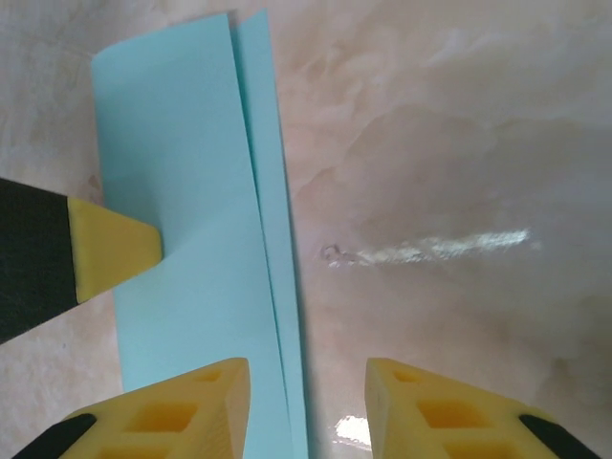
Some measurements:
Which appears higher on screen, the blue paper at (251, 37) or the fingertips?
The blue paper at (251, 37) is higher in the photo.

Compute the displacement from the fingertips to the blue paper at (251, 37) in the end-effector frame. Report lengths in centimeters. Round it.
2 cm to the left, 8 cm up and 11 cm forward to get there.

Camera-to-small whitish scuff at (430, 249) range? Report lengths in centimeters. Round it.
It's about 12 cm away.

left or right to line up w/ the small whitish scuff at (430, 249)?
From what I can see, right.

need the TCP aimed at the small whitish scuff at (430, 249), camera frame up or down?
Head up to aim at the small whitish scuff at (430, 249).

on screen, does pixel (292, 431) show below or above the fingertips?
Pixel (292, 431) appears below the fingertips in the photo.

